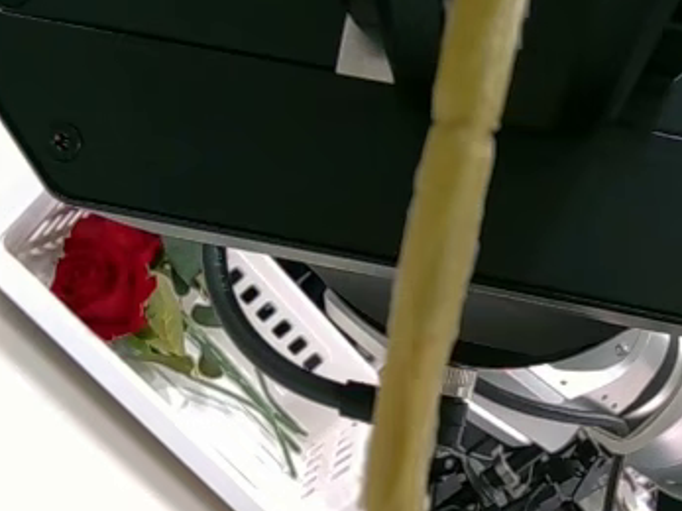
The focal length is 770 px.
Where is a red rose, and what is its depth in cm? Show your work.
Pixel: (107, 274)
Edge pixels: (57, 264), (149, 293)
Size in pixels = √((149 - 57)² + (293 - 264)²) = 96 px
Physical size ≈ 7.6 cm
Depth = focal length × physical size / size in pixels = 770 × 7.6 / 96 = 61.0 cm
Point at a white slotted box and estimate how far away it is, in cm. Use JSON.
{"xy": [342, 474], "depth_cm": 70.5}
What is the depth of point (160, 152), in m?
0.087
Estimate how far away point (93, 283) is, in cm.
59.4
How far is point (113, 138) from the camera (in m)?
0.086
